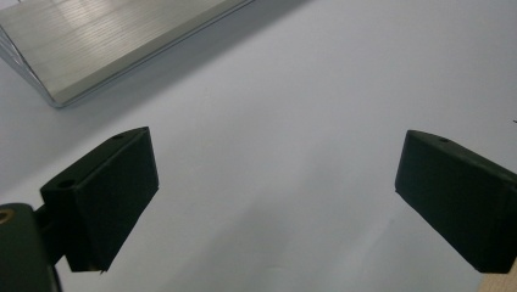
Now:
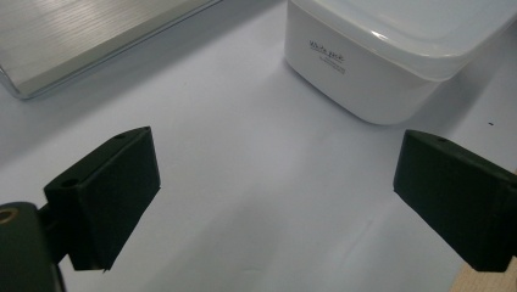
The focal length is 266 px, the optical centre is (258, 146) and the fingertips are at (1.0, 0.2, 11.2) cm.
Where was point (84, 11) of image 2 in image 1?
[111, 24]
